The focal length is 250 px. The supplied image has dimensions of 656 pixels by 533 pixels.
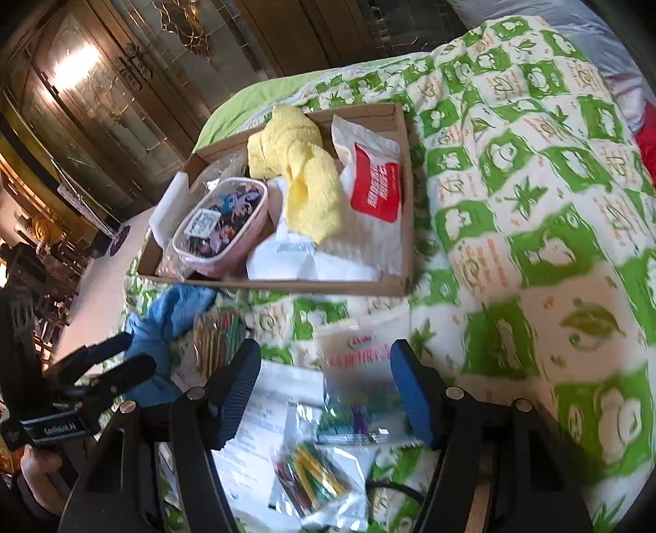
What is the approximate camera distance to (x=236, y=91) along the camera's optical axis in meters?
0.859

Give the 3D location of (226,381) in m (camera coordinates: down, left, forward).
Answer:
(0.037, 0.035, 0.080)

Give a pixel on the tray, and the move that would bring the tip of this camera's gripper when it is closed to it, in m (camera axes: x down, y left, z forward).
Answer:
(406, 197), offset (-0.094, -0.058, 0.041)

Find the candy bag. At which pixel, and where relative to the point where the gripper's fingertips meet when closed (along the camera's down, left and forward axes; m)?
(357, 390), offset (0.028, -0.017, 0.005)

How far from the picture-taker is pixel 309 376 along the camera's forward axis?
163mm

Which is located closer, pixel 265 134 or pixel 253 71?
pixel 265 134

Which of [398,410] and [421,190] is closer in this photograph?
[398,410]

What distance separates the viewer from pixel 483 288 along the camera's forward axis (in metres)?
0.105

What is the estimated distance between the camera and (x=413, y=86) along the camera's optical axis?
196 mm

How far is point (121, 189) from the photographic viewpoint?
1501 mm

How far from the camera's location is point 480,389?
0.279ft

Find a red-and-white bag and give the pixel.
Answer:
(373, 185)

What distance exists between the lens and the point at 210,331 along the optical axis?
0.192m

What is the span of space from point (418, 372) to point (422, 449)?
60mm

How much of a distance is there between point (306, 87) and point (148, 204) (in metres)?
1.995

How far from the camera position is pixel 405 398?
0.086 m

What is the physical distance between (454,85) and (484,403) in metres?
0.273

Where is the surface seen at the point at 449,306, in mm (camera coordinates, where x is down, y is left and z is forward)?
(16, -68, 126)

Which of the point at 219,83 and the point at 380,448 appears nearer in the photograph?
the point at 380,448

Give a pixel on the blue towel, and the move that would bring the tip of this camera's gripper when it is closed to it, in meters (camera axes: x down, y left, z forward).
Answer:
[163, 324], offset (0.012, 0.168, 0.092)

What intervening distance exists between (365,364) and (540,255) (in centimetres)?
11.1

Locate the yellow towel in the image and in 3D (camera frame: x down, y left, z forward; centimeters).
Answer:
(299,172), at (-8.0, 2.0, 18.2)
